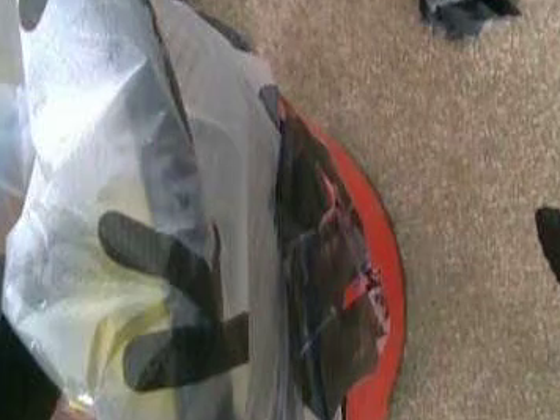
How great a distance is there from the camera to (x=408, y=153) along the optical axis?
325mm

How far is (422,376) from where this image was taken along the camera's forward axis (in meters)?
0.31

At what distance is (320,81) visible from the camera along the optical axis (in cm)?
35.2

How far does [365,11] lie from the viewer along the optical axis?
34.2 centimetres

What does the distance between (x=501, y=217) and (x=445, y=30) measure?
0.09 m

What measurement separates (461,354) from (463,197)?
70mm

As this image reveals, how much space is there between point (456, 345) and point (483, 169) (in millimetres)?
80

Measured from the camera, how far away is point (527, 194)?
29.6 centimetres

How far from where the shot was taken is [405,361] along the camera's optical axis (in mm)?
316

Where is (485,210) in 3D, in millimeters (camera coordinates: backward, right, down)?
(-304, 120, 0)

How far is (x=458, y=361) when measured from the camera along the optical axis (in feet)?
1.00

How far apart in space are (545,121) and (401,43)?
0.301 feet

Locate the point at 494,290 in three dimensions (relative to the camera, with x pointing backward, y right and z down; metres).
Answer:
(-0.298, 0.124, 0.035)

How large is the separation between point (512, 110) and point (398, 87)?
2.66 inches

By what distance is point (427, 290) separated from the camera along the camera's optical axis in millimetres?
314

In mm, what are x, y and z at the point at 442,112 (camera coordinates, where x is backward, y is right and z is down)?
(-318, 100, -45)

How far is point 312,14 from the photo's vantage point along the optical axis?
35.7 cm
